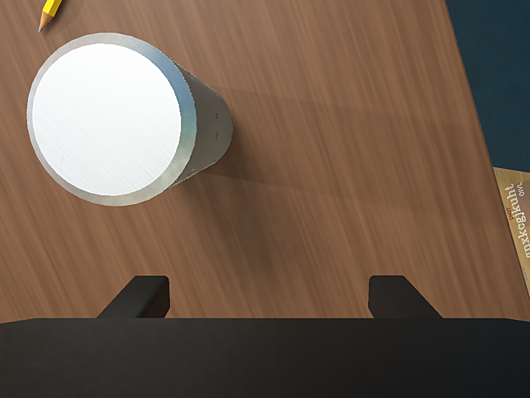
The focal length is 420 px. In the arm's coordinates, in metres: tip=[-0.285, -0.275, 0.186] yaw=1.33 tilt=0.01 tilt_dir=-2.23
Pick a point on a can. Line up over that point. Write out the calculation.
Can: pixel (123, 120)
Where the gripper would land: (270, 207)
Error right in the picture: about -0.044 m
Error up in the picture: about 0.052 m
Picture right, in the arm's axes = (cos(yaw), sin(yaw)) = (cos(1.33), sin(1.33)) = (0.238, 0.971)
Picture up, in the arm's axes = (-sin(yaw), cos(yaw)) = (-0.971, 0.238)
Move = error right * picture right + error up * picture up = -0.044 * (0.238, 0.971) + 0.052 * (-0.971, 0.238) = (-0.061, -0.030) m
New position = tip + move = (-0.285, -0.275) + (-0.061, -0.030) = (-0.346, -0.305) m
Length of the move = sqrt((-0.061)^2 + (-0.030)^2) = 0.068 m
Lined up to begin with (within 0.02 m)? 0.068 >= 0.02, so no
